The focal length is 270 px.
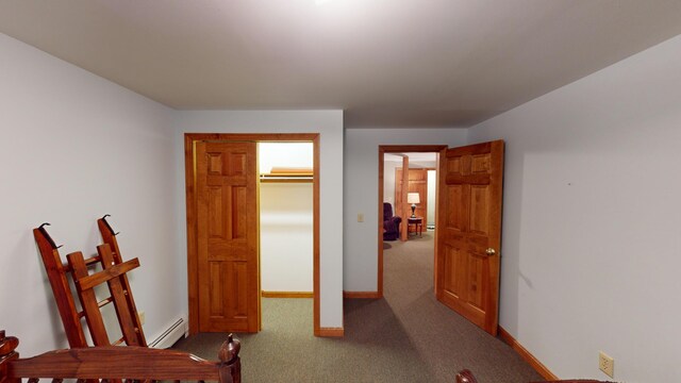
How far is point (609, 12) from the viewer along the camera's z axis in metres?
1.14

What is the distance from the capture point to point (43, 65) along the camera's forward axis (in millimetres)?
1493

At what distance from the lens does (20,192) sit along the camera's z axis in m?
1.39

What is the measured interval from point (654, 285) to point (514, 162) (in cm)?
146

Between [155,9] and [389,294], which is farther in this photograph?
[389,294]

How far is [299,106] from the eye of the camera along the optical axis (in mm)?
2584

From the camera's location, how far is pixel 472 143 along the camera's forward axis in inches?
139

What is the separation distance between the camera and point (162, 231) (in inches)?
99.8

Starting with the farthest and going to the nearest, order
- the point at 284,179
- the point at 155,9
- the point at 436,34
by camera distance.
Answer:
the point at 284,179, the point at 436,34, the point at 155,9

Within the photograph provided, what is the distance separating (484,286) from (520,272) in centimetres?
43

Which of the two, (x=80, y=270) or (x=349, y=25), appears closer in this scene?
(x=349, y=25)

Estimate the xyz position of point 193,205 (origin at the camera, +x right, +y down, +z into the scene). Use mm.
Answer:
(-1494, 146, 2762)

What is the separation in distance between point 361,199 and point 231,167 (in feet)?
5.81

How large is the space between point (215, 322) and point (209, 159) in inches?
67.0

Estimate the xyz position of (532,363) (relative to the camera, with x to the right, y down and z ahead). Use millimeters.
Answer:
(1660, 1485, 2354)

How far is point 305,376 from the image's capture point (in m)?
2.22

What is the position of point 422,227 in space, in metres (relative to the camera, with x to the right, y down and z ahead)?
(2.55, 1.10, 8.44)

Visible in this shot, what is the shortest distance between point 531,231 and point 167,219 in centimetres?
336

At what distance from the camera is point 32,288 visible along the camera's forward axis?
1.45 metres

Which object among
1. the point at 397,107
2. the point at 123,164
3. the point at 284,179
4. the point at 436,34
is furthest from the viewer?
the point at 284,179

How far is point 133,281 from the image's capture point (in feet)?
7.26

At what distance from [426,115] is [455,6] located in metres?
1.90

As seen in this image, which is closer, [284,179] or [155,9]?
[155,9]
